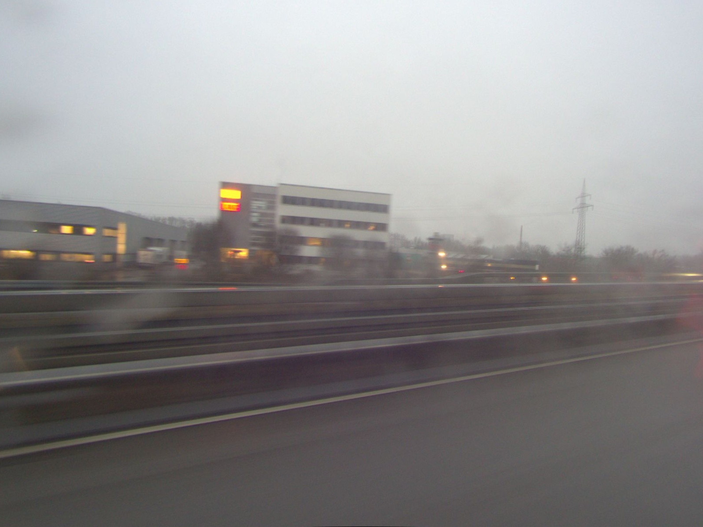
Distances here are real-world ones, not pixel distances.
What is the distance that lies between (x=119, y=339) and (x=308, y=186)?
241ft

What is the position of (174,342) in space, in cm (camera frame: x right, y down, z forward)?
(-200, 85, 495)

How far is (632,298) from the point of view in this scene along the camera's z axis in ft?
35.4

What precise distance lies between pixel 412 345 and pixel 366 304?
95 cm

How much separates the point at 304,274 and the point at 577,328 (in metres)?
23.5

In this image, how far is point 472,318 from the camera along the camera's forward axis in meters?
7.26

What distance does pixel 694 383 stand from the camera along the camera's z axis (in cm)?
683

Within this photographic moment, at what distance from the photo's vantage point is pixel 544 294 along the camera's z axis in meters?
8.78

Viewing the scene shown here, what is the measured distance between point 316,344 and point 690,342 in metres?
6.22

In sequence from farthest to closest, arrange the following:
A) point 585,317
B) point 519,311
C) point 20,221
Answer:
point 20,221
point 585,317
point 519,311

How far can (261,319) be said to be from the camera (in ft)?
19.3

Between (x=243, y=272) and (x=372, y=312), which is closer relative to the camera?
(x=372, y=312)

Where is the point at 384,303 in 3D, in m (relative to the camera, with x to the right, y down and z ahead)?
(0.52, 0.60, 6.76)

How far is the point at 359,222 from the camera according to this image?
7931cm

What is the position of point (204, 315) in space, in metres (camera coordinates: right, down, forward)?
(-1.88, 0.65, 5.59)

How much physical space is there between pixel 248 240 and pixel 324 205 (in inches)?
598

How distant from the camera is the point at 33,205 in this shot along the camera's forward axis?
200 feet

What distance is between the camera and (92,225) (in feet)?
206

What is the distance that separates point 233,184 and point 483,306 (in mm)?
76082

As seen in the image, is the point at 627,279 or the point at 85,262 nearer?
the point at 627,279

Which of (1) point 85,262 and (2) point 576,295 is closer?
(2) point 576,295

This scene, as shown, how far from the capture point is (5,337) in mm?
4322

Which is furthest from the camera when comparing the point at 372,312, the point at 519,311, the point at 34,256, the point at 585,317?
the point at 34,256
